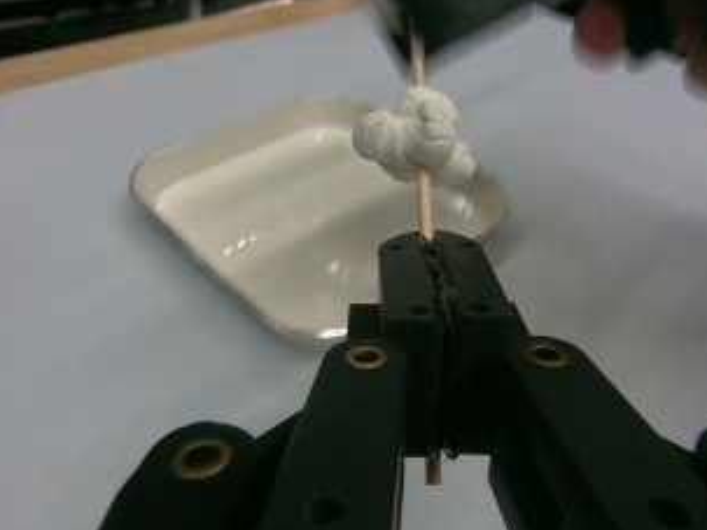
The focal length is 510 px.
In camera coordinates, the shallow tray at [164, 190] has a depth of 26.7 centimeters.
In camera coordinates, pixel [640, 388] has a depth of 20.4 centimeters.
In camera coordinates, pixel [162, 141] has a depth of 30.8 centimeters.
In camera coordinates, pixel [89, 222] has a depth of 25.3 centimeters.
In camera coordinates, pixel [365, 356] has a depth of 7.4 centimeters.
